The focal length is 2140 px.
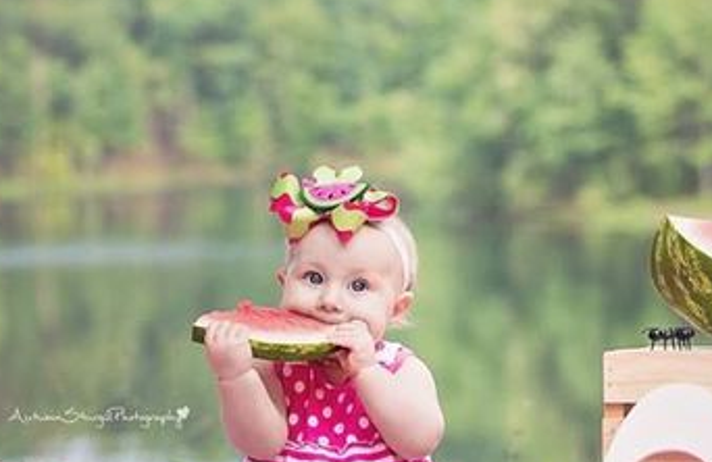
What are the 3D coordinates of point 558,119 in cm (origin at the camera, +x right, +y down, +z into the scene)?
(166, -91, 1756)

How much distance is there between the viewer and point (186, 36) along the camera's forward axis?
18330 mm

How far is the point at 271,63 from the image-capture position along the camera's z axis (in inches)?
714

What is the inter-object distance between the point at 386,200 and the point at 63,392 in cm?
378

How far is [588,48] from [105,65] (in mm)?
4066

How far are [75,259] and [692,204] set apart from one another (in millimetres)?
4907

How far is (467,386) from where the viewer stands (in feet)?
43.1

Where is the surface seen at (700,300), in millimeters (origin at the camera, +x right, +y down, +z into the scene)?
(721, 145, 4452)

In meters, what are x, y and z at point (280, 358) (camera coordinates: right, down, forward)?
(-0.15, 0.26, 4.28)

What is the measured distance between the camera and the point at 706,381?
14.0ft

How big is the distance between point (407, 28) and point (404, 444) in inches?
548

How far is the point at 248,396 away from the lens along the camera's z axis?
4319 millimetres

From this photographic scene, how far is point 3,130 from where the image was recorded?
17.8m

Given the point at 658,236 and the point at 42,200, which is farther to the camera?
the point at 42,200

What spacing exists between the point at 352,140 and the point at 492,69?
133cm

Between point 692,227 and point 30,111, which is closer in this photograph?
point 692,227

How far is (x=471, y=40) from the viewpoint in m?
18.0

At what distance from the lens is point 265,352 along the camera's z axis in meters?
4.28

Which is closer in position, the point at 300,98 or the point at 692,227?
the point at 692,227

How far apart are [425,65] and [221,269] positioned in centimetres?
278

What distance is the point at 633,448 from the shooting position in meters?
4.22
